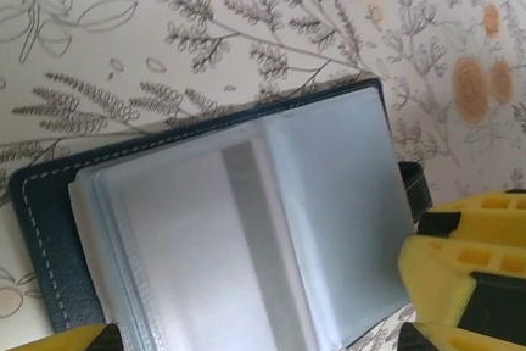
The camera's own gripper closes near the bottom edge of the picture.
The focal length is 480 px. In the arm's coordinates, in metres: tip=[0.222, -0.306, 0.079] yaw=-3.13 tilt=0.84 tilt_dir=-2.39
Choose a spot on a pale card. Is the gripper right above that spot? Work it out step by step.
Pale card: at (199, 268)
Where the gripper would land: (144, 305)
Error right in the image ≈ 0.018 m
Error up in the image ≈ 0.009 m
Image right, in the arm's axes = (cos(yaw), sin(yaw)) = (cos(-3.13), sin(-3.13)) = (-1.000, -0.012)
Image up, in the arm's axes = (-sin(yaw), cos(yaw)) = (0.012, -1.000)
Move = error right · image right + error up · image up = 0.018 · (-1.000, -0.012) + 0.009 · (0.012, -1.000) = (-0.018, -0.009) m
New position = tip + move = (0.222, -0.306) + (-0.018, -0.009) = (0.204, -0.315) m
Distance to move = √((-0.018)² + (-0.009)²) = 0.02012 m
Lined up (within 0.02 m)? 0.02012 ≥ 0.02, so no
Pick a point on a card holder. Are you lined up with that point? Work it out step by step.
Card holder: at (52, 232)
Where the gripper would land: (144, 305)
Error right in the image ≈ -0.023 m
Error up in the image ≈ 0.021 m
Image right, in the arm's axes = (cos(yaw), sin(yaw)) = (cos(-3.13), sin(-3.13)) = (-1.000, -0.012)
Image up, in the arm's axes = (-sin(yaw), cos(yaw)) = (0.012, -1.000)
Move = error right · image right + error up · image up = -0.023 · (-1.000, -0.012) + 0.021 · (0.012, -1.000) = (0.023, -0.021) m
New position = tip + move = (0.222, -0.306) + (0.023, -0.021) = (0.245, -0.327) m
Distance to move = √(0.023² + (-0.021)²) = 0.031 m
Lined up (within 0.02 m)? 0.031 ≥ 0.02, so no
